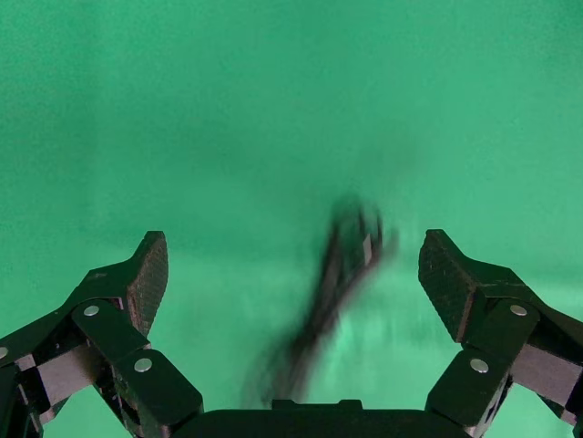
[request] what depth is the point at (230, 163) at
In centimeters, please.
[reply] 22.5 cm
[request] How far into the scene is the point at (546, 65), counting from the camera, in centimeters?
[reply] 24.7 cm
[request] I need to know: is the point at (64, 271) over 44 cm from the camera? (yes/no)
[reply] no
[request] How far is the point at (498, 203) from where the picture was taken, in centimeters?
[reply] 25.7 cm
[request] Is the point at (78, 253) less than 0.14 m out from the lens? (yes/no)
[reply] no
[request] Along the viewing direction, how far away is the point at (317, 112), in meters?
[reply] 0.229 m
